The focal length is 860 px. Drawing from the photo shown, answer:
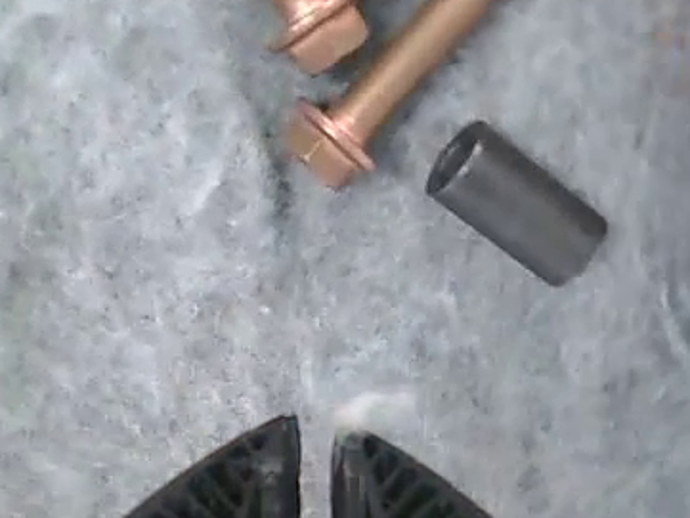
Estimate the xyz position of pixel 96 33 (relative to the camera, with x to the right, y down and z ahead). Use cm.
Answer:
(-4.7, -4.2, 16.8)

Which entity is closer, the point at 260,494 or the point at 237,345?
the point at 260,494

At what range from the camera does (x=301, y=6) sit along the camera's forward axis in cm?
15.7

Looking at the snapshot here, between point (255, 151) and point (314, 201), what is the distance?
16 mm

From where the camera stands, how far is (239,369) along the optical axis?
18.8 centimetres

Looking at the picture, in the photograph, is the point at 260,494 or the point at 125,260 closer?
the point at 260,494

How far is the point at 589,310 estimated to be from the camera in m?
0.192

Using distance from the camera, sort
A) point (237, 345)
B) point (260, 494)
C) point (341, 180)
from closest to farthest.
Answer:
point (260, 494), point (341, 180), point (237, 345)

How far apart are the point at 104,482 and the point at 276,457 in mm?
91

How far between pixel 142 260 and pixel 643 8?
0.114 m

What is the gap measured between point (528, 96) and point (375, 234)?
0.042 m

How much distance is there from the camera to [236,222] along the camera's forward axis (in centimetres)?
17.9

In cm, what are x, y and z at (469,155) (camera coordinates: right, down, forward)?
(2.4, -2.0, 16.5)

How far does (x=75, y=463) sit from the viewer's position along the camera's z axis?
190 mm

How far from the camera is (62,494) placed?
7.53 inches

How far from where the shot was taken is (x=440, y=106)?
17.7cm

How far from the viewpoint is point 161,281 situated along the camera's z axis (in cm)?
18.1

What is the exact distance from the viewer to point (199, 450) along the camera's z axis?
0.192 m

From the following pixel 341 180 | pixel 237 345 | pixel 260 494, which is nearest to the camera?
pixel 260 494

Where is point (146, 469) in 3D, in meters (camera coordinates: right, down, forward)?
(-0.044, 0.047, 0.192)

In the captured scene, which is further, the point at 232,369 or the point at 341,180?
the point at 232,369

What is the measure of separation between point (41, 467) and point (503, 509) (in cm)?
10.7
